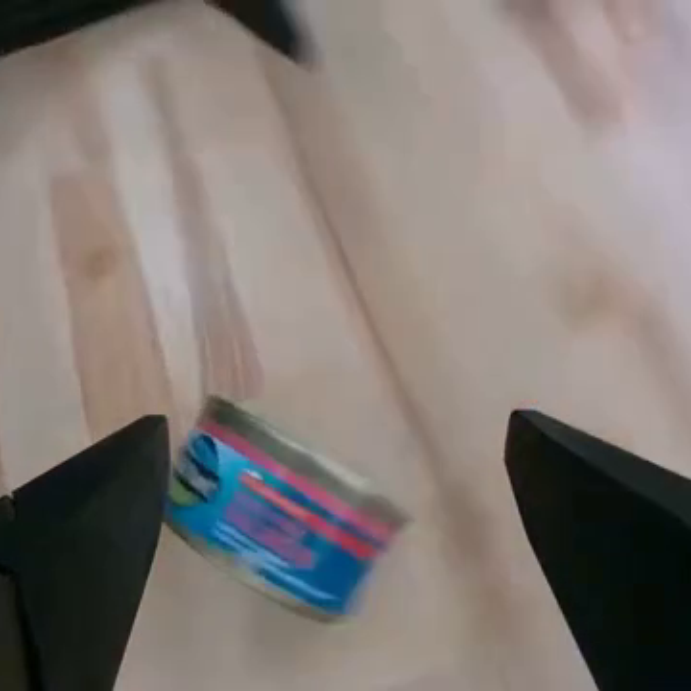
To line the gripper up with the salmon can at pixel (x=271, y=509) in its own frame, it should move 1.7 cm left and 5.6 cm down.
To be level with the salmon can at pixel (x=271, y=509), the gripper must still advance 6.2 cm.
